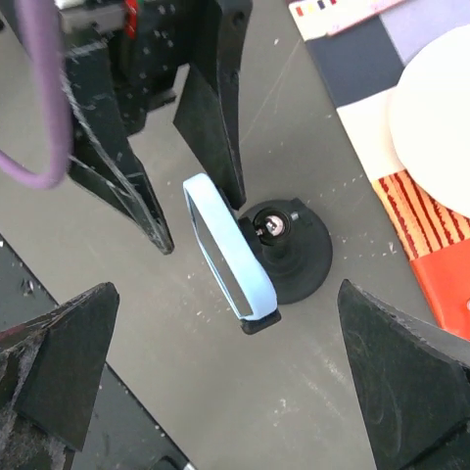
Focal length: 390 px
In gripper-forward terms, how far away is the white plate located at (469, 113) from the tips? about 26.9 cm
how far sideways is the white plate located at (469, 113) from the tool tip right: 24.3 cm
